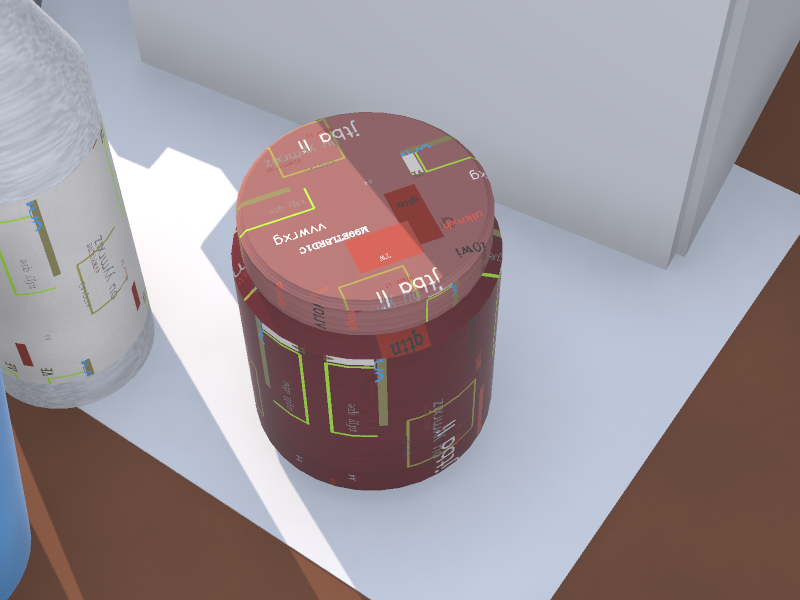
Prompt: depth check: the spot at pixel (583, 177) vs the jar near (368, 297), which is farther
Reply in plain English.
Response: Probably the spot at pixel (583, 177).

Prompt: How far into the scene is the spot at pixel (455, 340), counting from the camera, in centimetres? Reply in plain English.
Response: Roughly 38.2cm from the viewpoint.

Prompt: How far away from the viewer does the spot at pixel (677, 593) sit, in centimetres? Reply in plain English.
Response: It's roughly 41.8cm from the lens.

Prompt: Is the spot at pixel (419, 110) less than 63cm from the camera? True or false?
Response: True

Prompt: Checking: how far is the spot at pixel (621, 482) from my camera right now, in centimetres? Reply in plain English.
Response: Estimated at 43.9cm.

Prompt: how far away is the spot at pixel (612, 166) from the camera in this shot
[centimetres] Reply in plain English.
Response: It's roughly 46.3cm from the lens.

Prompt: Let me know the depth of the spot at pixel (149, 417). [centimetres] Reply in plain English.
Response: It's 45.5cm away.

Prompt: distance from the spot at pixel (583, 177) to the jar near (368, 297), in centimetres? Reply in plain English.
Response: 14.0cm or so.

